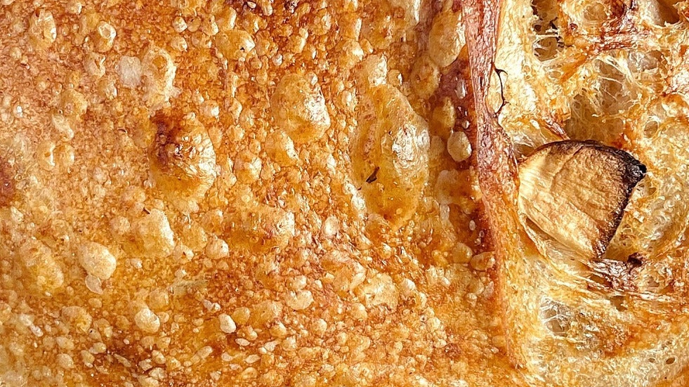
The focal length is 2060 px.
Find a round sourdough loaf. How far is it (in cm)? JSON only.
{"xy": [418, 0], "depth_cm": 33.4}
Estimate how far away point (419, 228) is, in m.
0.34
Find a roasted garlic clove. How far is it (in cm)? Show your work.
Position in the image: (577, 192)
Edges: (518, 199), (636, 184)
Apparent span = √((636 − 518)² + (199 − 184)²) = 119 px
Actual span ≈ 2.0 cm
Distance = focal length × actual span / apparent span = 2060 × 2.0 / 119 = 34.6 cm
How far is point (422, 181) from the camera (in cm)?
33.5
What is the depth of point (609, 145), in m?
0.34
